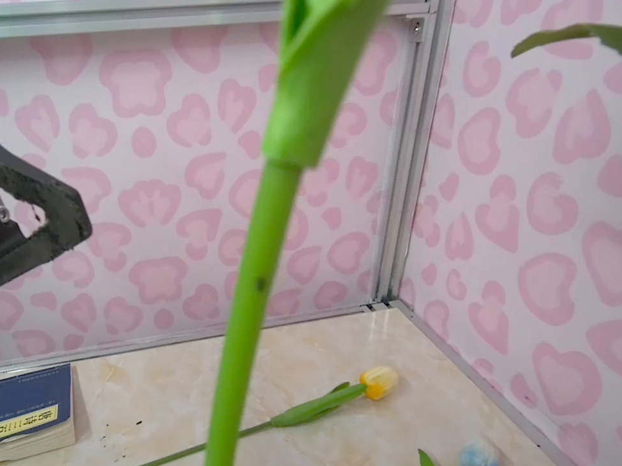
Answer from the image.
* **camera depth of the spot at <96, 324>:** 610 millimetres.
* **the spot at <441, 269> depth estimate:** 672 millimetres.
* **camera depth of the spot at <99, 412>:** 450 millimetres.
* **direct distance the spot at <96, 324>–the spot at <216, 315>:** 194 millimetres.
